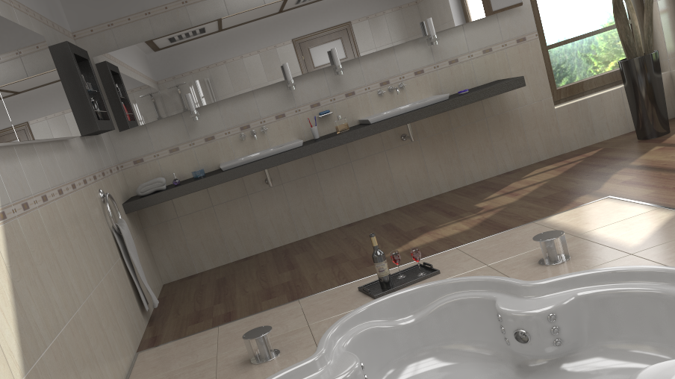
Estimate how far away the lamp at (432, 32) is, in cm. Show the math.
Edges: (428, 18), (434, 44)
True span: about 22.0 cm
Apparent span = sqrt((434 - 428)^2 + (44 - 18)^2) = 27 px
Focal length: about 660 px
Distance = focal length * true span / apparent span = 660 * 22.0 / 27 = 537.8 cm
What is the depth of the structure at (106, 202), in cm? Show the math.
Edges: (101, 189), (120, 234)
True span: about 32.0 cm
Apparent span = sqrt((120 - 101)^2 + (234 - 189)^2) = 49 px
Distance = focal length * true span / apparent span = 660 * 32.0 / 49 = 431.0 cm
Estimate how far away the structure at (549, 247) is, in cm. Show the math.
Edges: (547, 231), (555, 264)
True span: about 16.9 cm
Apparent span = sqrt((555 - 547)^2 + (264 - 231)^2) = 34 px
Distance = focal length * true span / apparent span = 660 * 16.9 / 34 = 328.1 cm
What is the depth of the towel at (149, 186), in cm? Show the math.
Edges: (136, 191), (166, 182)
True span: about 24.2 cm
Apparent span = sqrt((166 - 136)^2 + (191 - 182)^2) = 31 px
Distance = focal length * true span / apparent span = 660 * 24.2 / 31 = 515.2 cm
